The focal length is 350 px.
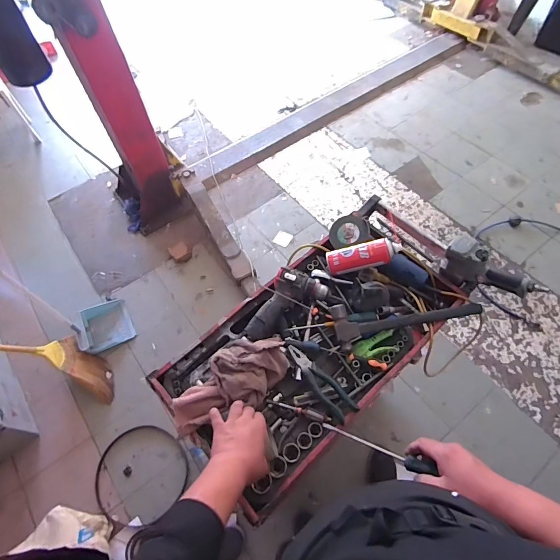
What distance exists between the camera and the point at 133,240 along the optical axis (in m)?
2.036

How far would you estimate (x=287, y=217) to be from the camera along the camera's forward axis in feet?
6.752

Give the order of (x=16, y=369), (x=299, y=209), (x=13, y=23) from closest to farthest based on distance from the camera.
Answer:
(x=13, y=23), (x=16, y=369), (x=299, y=209)

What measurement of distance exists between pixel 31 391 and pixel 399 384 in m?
1.615

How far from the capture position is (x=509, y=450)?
1.430 meters

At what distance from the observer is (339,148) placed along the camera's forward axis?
7.755 feet

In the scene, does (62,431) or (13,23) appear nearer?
(13,23)

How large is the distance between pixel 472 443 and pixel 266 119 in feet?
7.378

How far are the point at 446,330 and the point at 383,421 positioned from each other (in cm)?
55.0

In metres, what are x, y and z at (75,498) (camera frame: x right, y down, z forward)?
(-0.841, 0.900, 1.453)

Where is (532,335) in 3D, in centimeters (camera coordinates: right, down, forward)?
(118.8, 26.2, 165.7)

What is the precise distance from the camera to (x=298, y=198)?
2.134 m

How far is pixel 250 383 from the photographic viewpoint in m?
0.758

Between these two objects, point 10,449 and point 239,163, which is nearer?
point 10,449

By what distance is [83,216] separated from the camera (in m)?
2.117

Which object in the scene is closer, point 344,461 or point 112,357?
point 344,461

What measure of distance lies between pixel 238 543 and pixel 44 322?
1319 mm

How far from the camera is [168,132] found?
2.481 meters

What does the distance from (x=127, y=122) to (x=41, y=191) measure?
0.987m

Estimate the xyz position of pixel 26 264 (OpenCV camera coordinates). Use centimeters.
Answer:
(-141.1, -8.4, 196.1)

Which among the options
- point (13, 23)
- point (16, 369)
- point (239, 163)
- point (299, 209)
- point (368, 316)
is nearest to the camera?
point (368, 316)

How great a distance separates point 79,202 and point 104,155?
15.58 inches

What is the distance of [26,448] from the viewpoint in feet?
4.759
